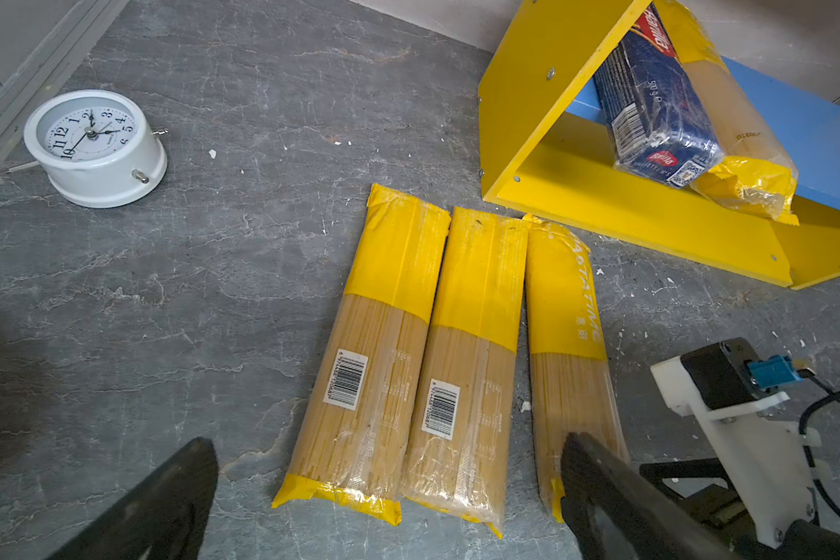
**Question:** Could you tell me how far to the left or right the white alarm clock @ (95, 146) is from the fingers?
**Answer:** 236 mm to the left

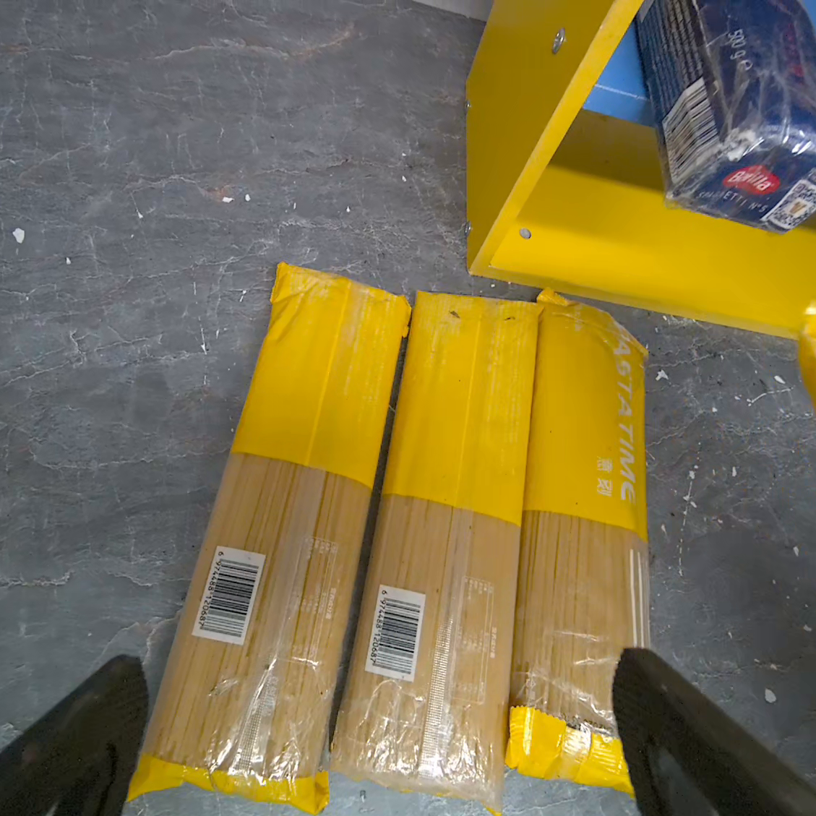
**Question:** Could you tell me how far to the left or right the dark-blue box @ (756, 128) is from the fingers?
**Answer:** 147 mm to the right

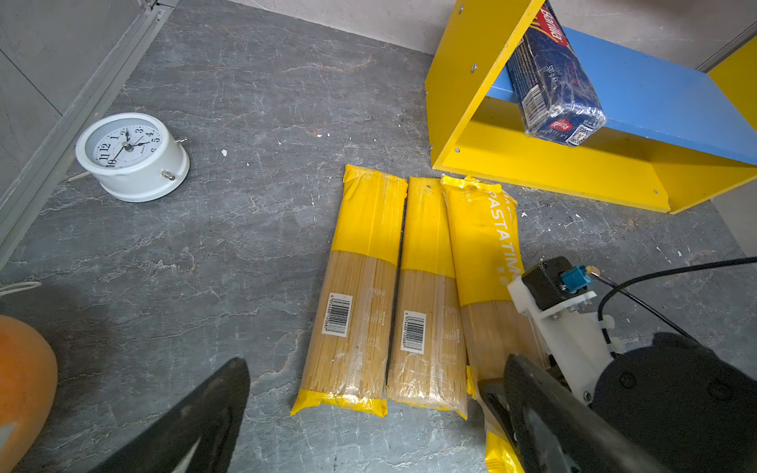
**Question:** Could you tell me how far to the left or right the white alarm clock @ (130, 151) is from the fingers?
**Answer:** 262 mm to the left

